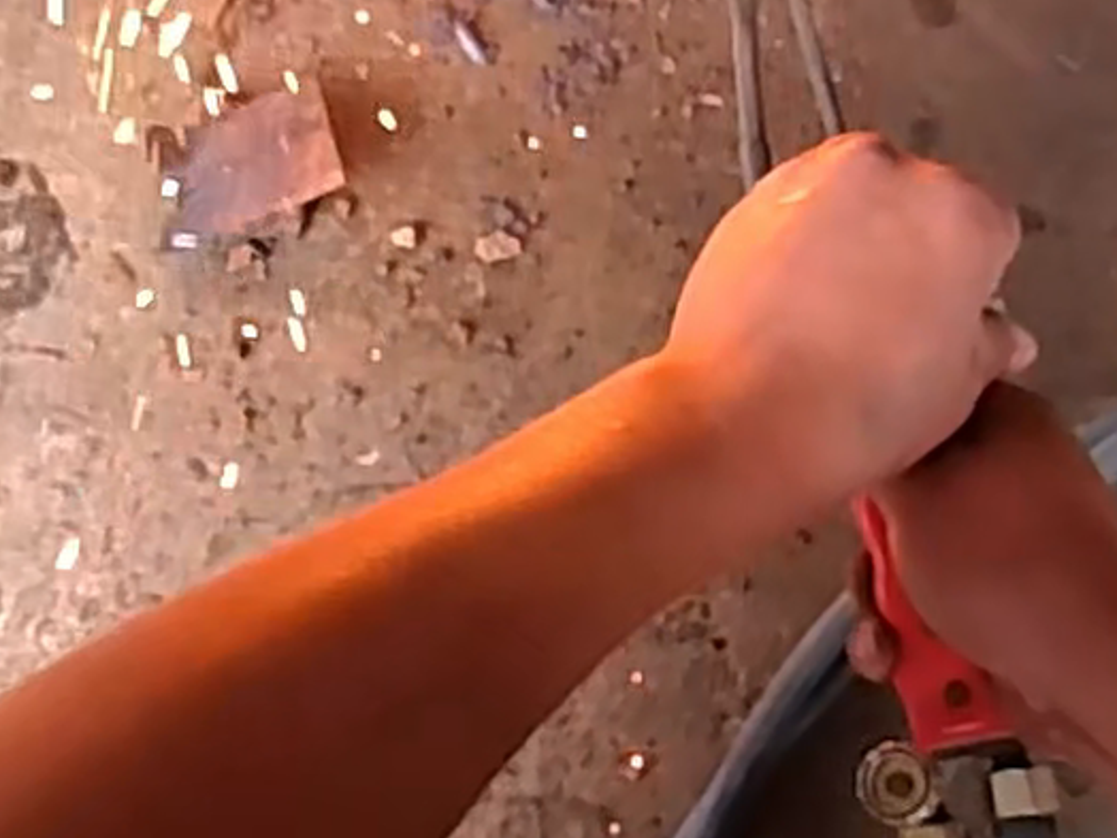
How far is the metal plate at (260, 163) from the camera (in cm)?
73.3
